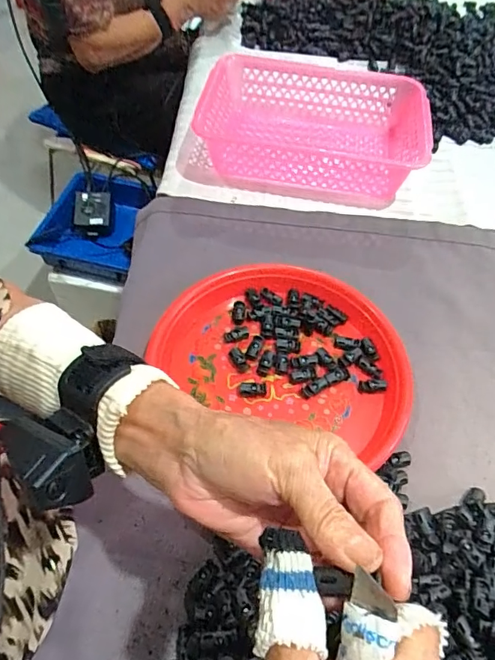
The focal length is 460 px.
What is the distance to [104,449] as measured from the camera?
0.263 metres

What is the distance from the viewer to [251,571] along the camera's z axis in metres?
0.359

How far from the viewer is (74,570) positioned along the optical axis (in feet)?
1.203

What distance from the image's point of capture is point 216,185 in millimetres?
653

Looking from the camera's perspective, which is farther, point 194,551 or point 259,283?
point 259,283

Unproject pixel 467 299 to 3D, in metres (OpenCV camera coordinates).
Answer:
(0.263, -0.037, 0.557)

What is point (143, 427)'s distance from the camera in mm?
253

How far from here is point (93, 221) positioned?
977 millimetres

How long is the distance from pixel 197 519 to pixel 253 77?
2.296 feet

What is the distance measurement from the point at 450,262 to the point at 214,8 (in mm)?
650

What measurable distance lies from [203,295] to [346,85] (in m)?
0.433

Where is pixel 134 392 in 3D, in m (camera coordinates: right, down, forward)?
(-0.064, 0.035, 0.261)

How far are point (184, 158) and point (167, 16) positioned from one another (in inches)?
14.54

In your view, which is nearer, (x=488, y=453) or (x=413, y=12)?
(x=488, y=453)

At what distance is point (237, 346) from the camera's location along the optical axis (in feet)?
1.624

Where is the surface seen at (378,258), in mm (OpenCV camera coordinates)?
(165, -90, 586)

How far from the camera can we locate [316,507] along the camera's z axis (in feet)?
0.653

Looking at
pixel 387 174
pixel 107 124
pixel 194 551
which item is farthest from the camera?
pixel 107 124

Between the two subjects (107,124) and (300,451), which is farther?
(107,124)

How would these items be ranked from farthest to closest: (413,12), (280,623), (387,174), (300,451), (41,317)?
(413,12)
(387,174)
(41,317)
(300,451)
(280,623)

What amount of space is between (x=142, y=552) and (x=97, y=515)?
0.049 m

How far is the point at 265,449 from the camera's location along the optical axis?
0.209 metres

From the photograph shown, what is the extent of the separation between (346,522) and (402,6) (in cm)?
104.6
